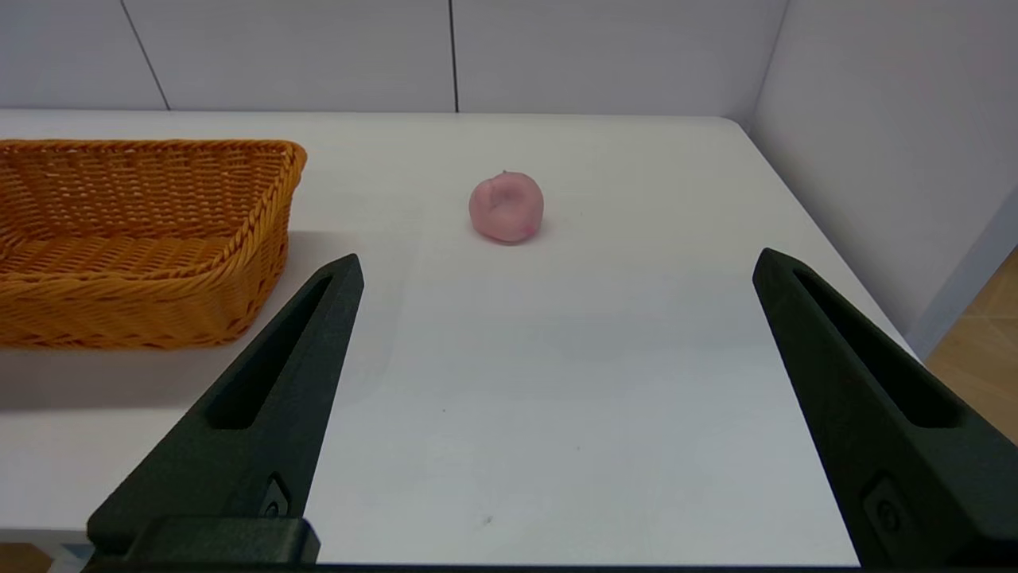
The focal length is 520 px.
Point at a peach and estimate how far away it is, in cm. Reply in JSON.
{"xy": [507, 207], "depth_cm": 45.0}
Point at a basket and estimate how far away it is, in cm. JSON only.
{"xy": [135, 239], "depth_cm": 45.6}
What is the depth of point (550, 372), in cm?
34.5
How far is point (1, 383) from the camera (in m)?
0.336
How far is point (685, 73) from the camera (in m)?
0.655
